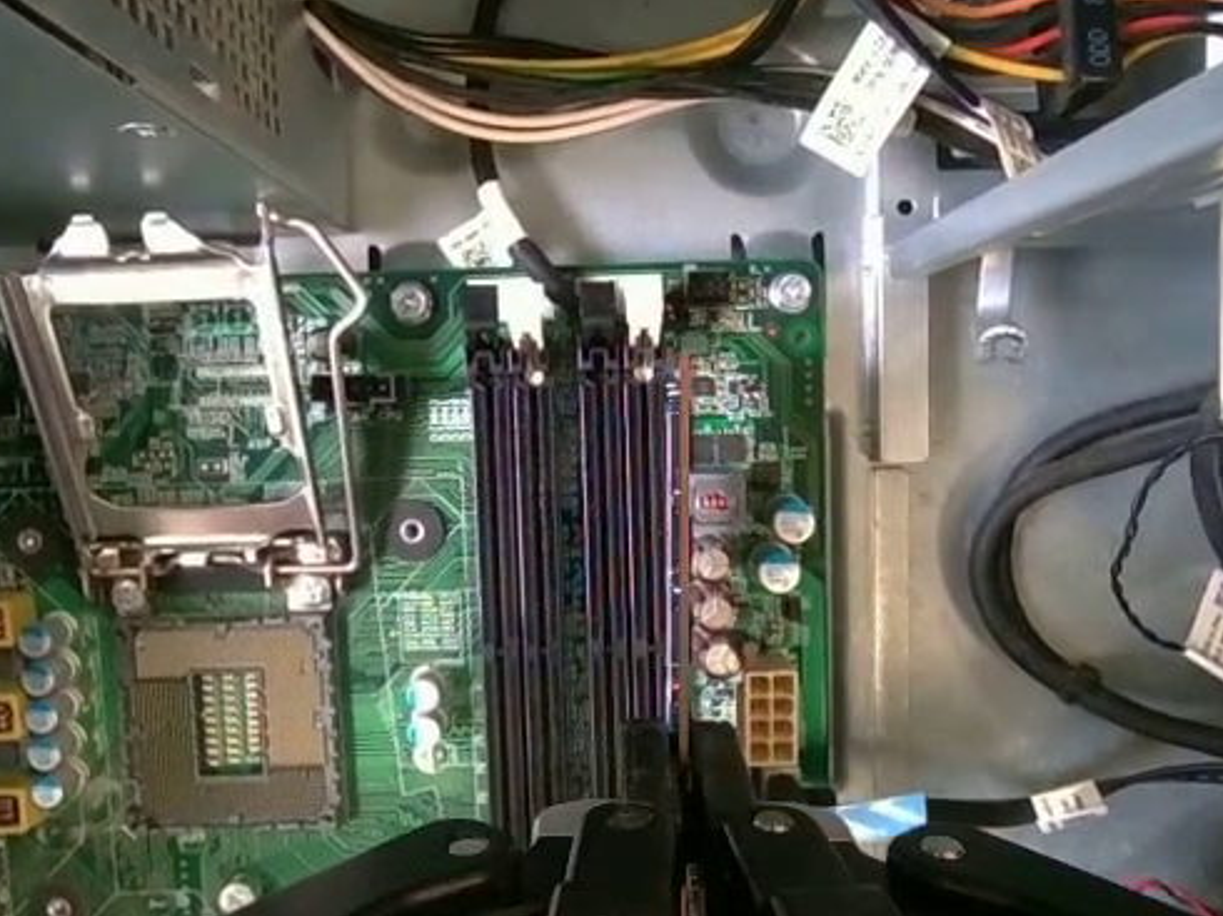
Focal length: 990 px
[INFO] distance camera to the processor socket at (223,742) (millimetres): 193
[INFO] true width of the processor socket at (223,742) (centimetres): 4
